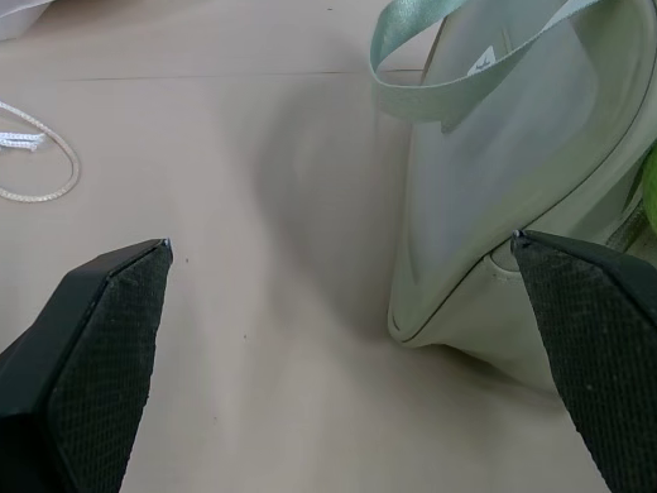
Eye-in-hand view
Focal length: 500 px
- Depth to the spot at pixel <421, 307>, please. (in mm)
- The spot at pixel <421, 307> has a depth from the camera of 173 mm.
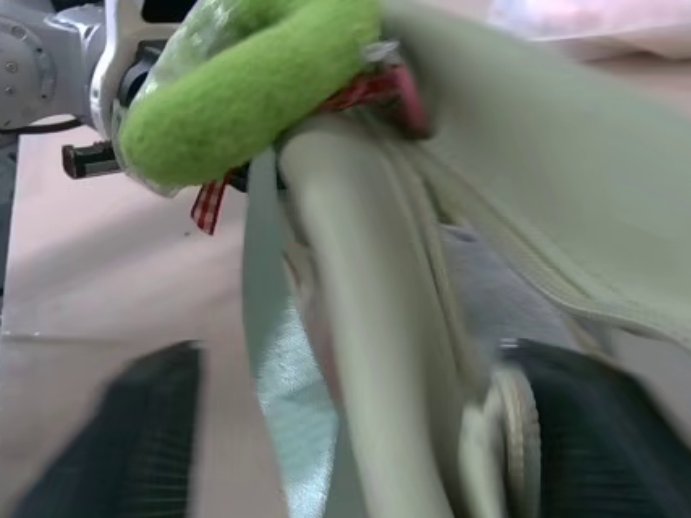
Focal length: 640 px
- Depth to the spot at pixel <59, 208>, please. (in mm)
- The spot at pixel <59, 208> has a depth from the camera of 486 mm.
